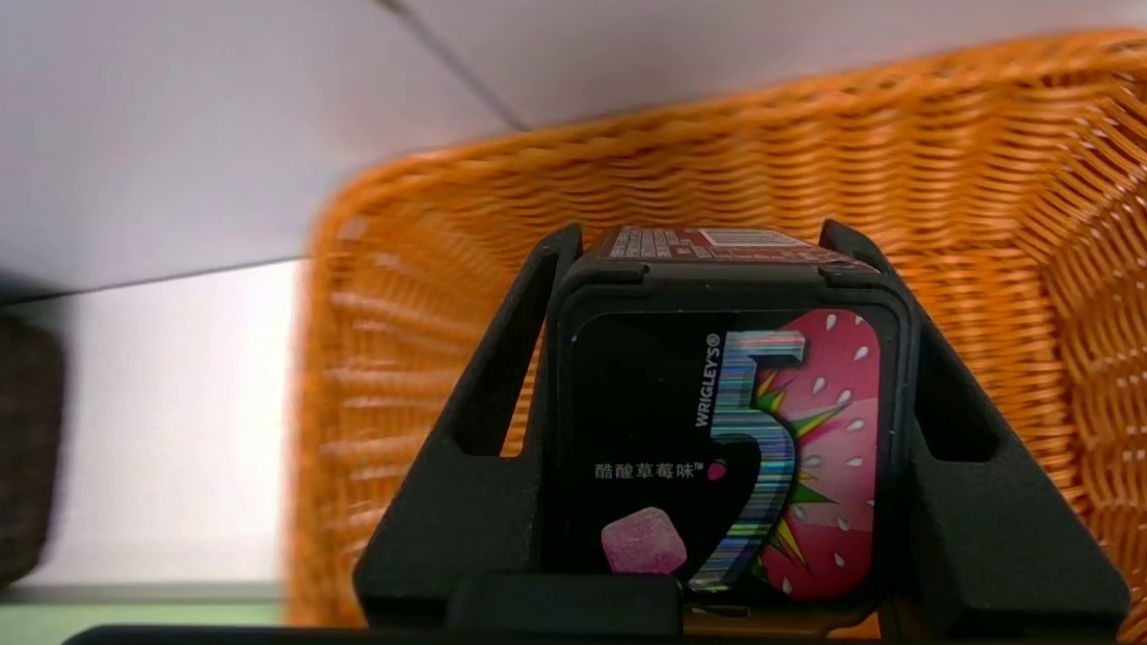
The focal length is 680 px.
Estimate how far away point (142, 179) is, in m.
0.25
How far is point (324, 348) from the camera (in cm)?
23.8
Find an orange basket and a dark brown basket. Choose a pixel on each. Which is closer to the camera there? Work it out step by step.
Orange basket: at (1051, 167), depth ≈ 22.1 cm
Dark brown basket: at (17, 363), depth ≈ 34.9 cm
Comparison: 22.1 < 34.9
Answer: orange basket
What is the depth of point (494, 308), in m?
0.31
